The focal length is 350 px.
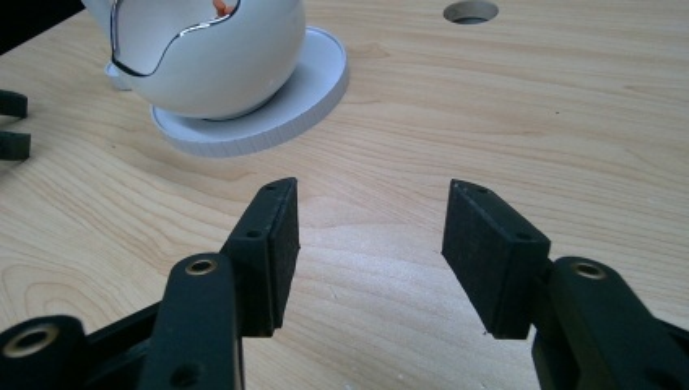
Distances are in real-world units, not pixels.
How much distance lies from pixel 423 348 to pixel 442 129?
143mm

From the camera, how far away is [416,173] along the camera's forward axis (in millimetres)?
217

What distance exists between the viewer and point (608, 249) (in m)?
0.17

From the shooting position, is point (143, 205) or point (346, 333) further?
point (143, 205)

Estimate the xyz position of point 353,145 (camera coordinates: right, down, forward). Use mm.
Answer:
(7, -34, 241)

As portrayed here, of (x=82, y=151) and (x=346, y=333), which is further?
(x=82, y=151)

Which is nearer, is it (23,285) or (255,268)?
(255,268)

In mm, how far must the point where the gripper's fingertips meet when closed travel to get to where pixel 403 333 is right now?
76

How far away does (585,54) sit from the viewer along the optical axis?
26.3 centimetres

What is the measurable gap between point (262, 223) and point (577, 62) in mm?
282

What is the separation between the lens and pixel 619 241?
16.9 centimetres

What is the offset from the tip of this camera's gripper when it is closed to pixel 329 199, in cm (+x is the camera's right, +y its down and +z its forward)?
(-1.8, -0.4, 10.3)

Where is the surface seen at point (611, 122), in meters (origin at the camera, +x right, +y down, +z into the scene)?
(0.166, -0.045, 0.217)

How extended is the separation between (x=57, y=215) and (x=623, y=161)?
0.36 metres

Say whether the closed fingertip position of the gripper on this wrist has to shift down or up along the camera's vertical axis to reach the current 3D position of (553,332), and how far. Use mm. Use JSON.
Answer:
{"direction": "down", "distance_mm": 20}

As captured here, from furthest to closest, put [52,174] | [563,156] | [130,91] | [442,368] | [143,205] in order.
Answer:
[130,91] → [52,174] → [143,205] → [563,156] → [442,368]

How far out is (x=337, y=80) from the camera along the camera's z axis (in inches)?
10.56

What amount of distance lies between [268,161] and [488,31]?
221 mm

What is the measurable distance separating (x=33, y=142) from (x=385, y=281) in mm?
342

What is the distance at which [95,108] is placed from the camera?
335 millimetres

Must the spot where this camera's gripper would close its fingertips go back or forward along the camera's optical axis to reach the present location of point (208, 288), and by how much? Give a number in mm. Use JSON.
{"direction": "back", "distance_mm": 50}

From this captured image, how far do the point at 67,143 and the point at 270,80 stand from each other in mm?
208

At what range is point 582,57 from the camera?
0.26m

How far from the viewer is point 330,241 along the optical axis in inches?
7.74

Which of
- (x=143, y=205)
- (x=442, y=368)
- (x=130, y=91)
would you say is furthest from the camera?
(x=130, y=91)

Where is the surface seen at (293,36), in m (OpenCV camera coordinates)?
(-0.032, -0.101, 0.224)

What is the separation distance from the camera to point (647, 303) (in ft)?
0.49
